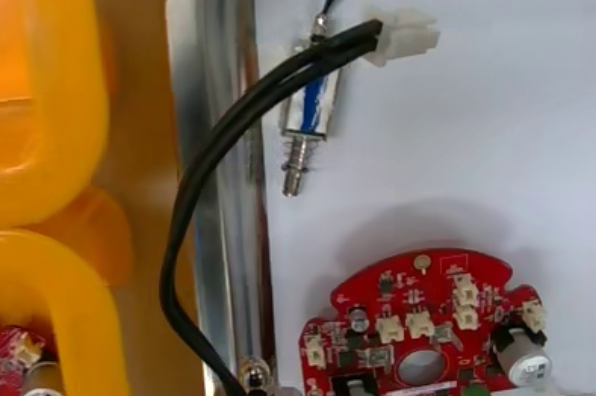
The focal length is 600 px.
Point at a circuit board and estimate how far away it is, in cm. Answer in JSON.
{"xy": [416, 334], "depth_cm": 21.0}
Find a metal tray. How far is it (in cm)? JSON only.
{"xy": [212, 53], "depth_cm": 17.3}
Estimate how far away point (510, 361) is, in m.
0.21
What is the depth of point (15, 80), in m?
0.19
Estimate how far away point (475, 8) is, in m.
0.20
